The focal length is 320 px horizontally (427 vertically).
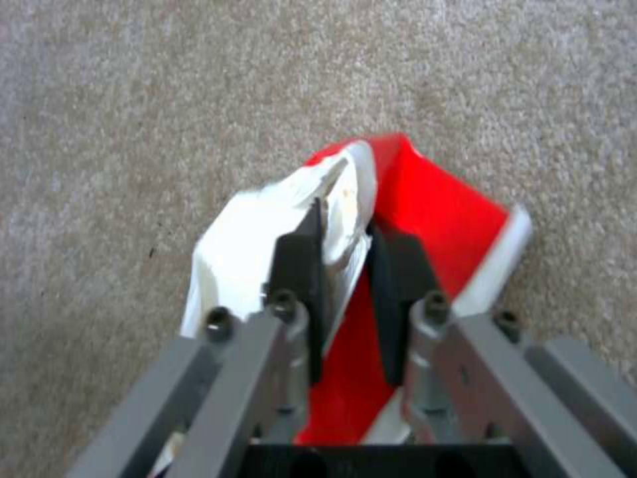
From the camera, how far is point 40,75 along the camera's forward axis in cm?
23.5

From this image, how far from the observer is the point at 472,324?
0.227ft

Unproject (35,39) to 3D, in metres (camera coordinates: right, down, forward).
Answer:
(-0.220, -0.114, 0.251)

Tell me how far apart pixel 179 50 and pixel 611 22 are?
0.740 ft

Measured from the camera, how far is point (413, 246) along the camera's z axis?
9.7 cm

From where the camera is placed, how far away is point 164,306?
0.498ft

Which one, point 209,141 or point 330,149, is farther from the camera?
point 209,141

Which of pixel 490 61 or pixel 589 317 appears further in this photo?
pixel 490 61

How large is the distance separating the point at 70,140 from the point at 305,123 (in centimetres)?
15.6

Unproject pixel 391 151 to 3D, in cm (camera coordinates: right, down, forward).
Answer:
(3.0, -2.6, 13.4)

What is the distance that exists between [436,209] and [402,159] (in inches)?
0.94

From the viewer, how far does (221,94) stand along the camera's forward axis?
0.604 feet

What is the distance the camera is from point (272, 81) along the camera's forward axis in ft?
0.583

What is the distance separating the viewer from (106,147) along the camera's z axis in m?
0.194

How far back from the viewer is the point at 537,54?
14.5 cm

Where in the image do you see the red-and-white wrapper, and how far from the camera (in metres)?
(438,216), 0.123 metres

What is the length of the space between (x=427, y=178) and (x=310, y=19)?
10.4 cm

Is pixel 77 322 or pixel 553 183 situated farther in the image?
pixel 77 322
